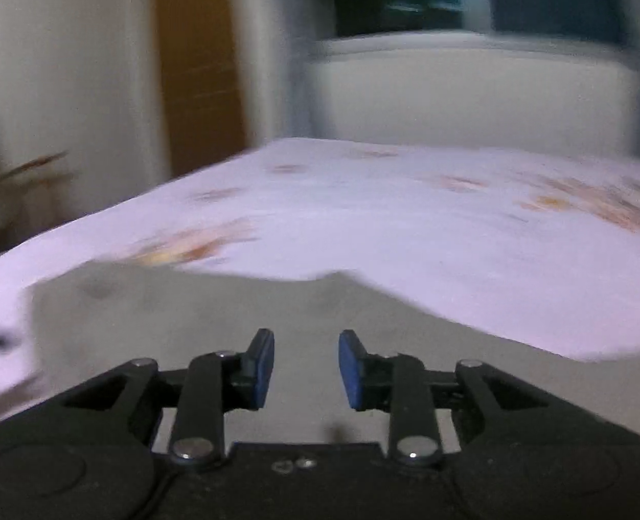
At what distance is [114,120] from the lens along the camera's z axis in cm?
210.7

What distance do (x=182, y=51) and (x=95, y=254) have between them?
2.03m

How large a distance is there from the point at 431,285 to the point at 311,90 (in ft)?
5.43

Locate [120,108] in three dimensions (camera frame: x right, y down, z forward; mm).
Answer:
(-1324, -1006, 2127)

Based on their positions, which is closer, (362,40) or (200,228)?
(200,228)

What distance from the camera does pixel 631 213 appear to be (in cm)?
50.9

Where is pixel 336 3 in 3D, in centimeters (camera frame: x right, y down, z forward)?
(9.3, -134.1, 165.6)

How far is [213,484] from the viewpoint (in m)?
0.05

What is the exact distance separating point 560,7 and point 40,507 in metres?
2.02

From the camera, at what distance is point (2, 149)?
4.721 feet

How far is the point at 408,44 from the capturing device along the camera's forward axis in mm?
1579

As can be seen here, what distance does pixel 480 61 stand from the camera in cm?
146.0

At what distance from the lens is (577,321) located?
29.3 cm

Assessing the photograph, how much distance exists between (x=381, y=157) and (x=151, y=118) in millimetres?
1991

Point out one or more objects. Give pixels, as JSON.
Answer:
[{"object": "pants", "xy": [193, 310]}]

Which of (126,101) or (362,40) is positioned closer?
(362,40)

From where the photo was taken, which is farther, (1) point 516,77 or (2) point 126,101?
(2) point 126,101

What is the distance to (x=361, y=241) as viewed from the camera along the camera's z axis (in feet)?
1.69
